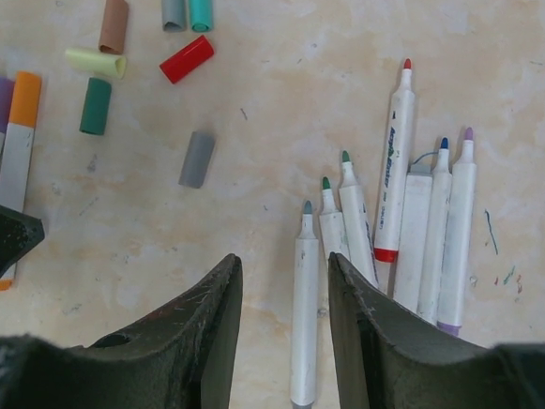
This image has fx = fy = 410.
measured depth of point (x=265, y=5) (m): 0.234
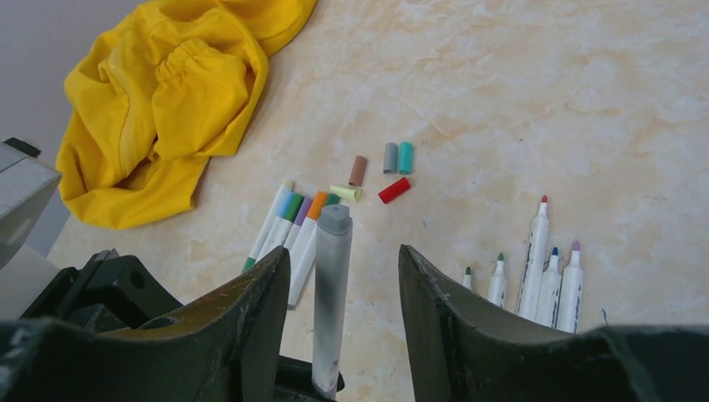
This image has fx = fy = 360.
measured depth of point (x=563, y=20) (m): 0.333
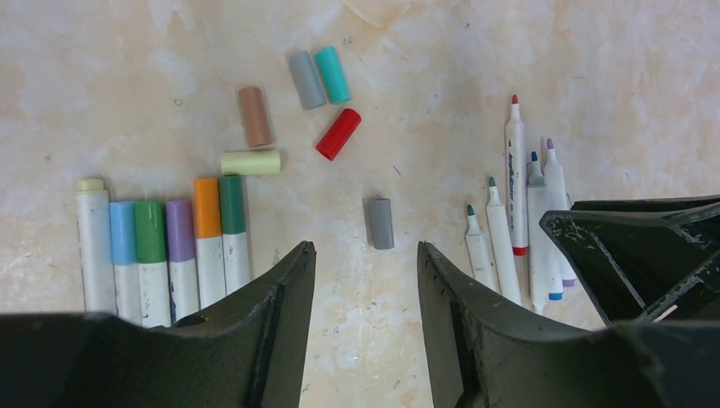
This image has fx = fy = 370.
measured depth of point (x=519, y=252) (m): 0.261
